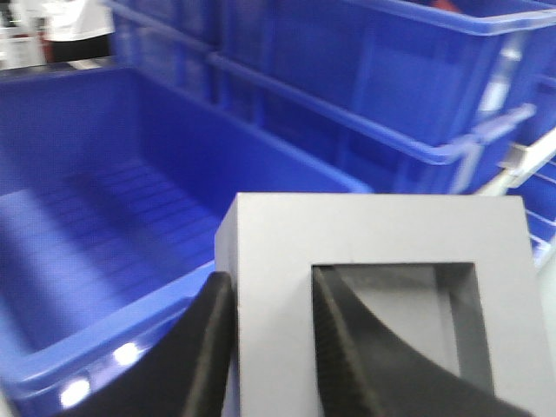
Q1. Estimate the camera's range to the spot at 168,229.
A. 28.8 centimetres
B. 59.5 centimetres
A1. B.

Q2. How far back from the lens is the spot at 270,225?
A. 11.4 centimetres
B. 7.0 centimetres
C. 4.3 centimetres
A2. A.

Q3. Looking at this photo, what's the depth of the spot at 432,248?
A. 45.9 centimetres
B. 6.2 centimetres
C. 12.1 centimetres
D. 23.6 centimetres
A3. C.

